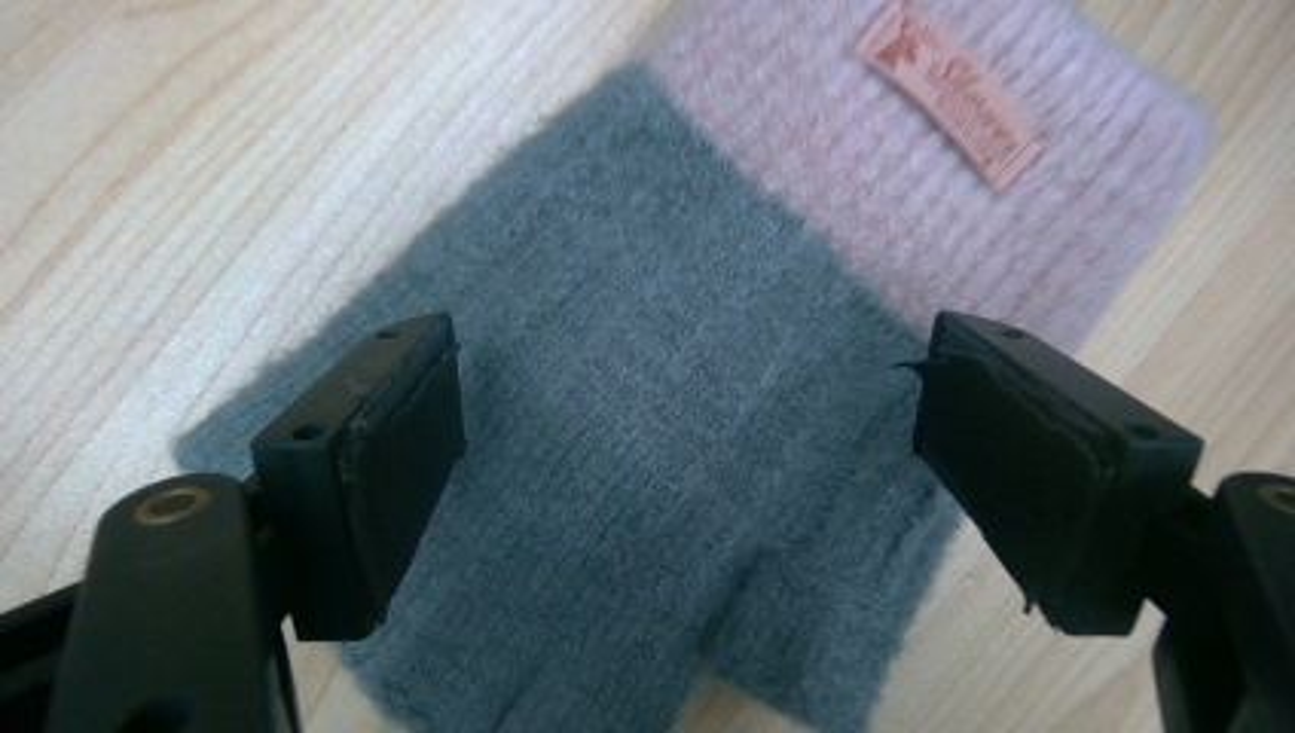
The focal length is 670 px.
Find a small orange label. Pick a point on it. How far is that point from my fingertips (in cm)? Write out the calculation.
Where the fingertips would meet: pixel (704, 410), depth ≈ 11.4 cm
Small orange label: pixel (905, 47), depth ≈ 9.5 cm
Ahead = object depth − fingertip depth = 9.5 − 11.4 = -1.9 cm
Right of the fingertips ≈ 2.8 cm
Down from the fingertips ≈ -5.4 cm
Distance = √(ahead² + right² + down²) = √((-1.9)² + 2.8² + (-5.4)²) = 6.4 cm
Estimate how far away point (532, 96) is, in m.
0.131
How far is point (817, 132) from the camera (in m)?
0.099
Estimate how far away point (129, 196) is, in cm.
12.3
